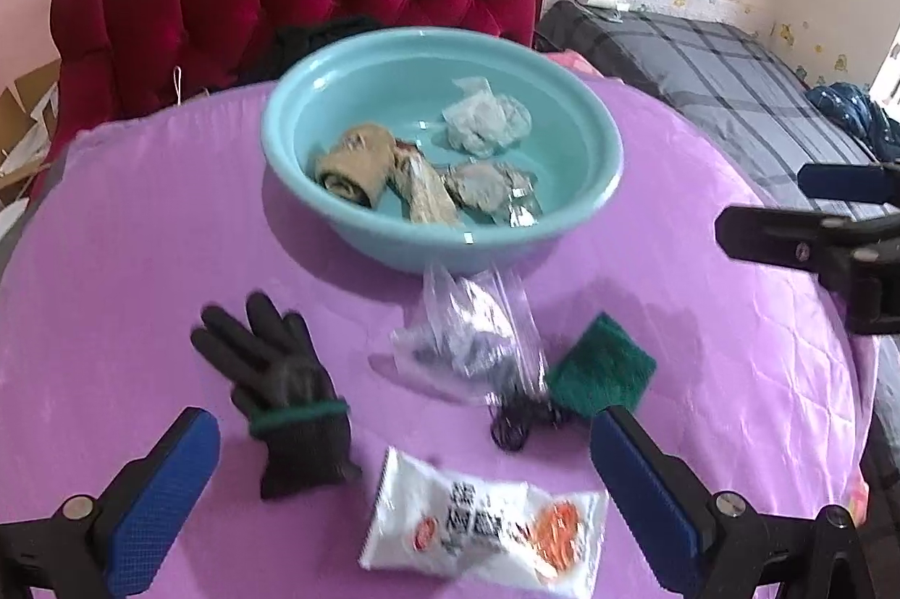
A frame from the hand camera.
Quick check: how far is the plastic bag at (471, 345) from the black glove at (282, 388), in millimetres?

112

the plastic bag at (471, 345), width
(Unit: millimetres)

82

